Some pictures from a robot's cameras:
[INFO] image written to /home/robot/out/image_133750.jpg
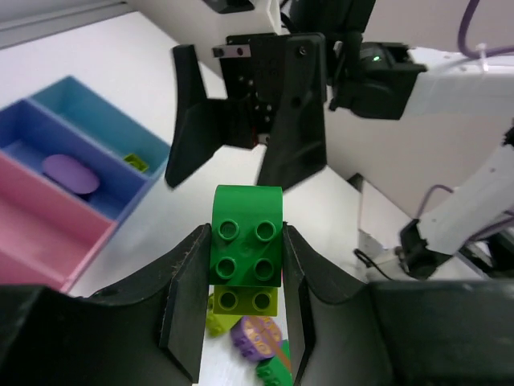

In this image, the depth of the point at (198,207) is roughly 49.8 centimetres.
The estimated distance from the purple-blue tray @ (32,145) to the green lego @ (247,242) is 38.7 centimetres.
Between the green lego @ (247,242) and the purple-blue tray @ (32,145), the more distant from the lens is the purple-blue tray.
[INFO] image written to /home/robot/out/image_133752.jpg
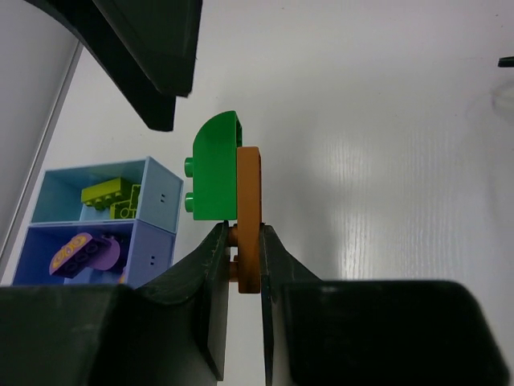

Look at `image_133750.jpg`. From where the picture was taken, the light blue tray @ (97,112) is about 43.2 centimetres away.
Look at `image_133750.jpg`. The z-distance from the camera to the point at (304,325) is 7.1 centimetres.
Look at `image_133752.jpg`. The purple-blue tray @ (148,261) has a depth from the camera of 34.7 centimetres.
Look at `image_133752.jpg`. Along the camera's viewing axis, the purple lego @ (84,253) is 36.3 centimetres out.
